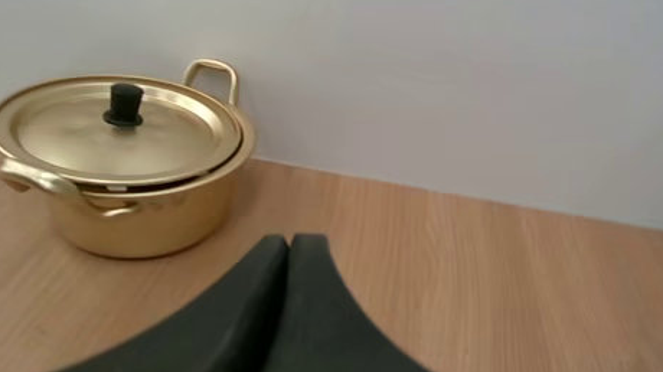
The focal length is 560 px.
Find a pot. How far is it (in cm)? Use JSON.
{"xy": [133, 159], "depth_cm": 36.3}
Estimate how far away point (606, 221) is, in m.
0.507
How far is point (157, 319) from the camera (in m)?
0.343
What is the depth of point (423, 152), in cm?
50.5
